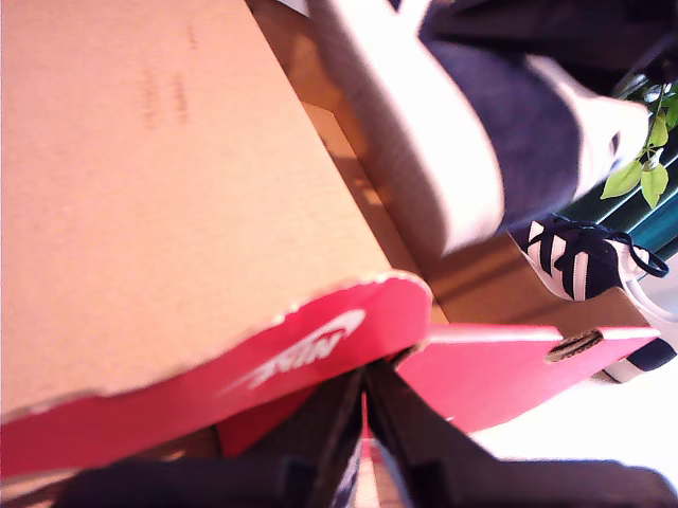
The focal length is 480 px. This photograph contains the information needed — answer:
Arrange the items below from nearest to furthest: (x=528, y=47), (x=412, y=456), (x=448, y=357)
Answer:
1. (x=412, y=456)
2. (x=448, y=357)
3. (x=528, y=47)

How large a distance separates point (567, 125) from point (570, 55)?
0.030m

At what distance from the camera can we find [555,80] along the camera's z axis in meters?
0.186

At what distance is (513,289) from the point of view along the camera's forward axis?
0.316 metres

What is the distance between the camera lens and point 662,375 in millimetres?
614

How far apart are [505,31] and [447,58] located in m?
0.027

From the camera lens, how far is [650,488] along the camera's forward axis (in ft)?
0.173

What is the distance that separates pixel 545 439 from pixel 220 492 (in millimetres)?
351

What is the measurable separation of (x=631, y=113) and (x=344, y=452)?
0.607 ft

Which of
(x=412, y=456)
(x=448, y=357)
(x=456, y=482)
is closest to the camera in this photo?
(x=456, y=482)

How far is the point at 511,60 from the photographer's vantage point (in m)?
0.191

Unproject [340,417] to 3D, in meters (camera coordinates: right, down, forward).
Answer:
(-0.002, 0.030, 0.093)

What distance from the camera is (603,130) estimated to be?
189 millimetres

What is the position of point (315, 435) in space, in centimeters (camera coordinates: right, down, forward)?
(-0.6, 3.1, 8.7)

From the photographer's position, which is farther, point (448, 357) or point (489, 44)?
point (489, 44)

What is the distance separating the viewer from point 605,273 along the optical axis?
0.434 m

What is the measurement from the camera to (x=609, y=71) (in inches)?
7.46

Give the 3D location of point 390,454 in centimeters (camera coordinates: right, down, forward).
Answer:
(0.7, 3.5, 8.8)

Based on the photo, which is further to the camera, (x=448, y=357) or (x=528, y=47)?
(x=528, y=47)

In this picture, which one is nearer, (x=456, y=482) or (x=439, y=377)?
(x=456, y=482)

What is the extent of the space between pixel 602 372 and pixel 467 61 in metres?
0.430

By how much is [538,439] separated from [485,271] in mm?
129

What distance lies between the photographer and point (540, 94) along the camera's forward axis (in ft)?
0.601
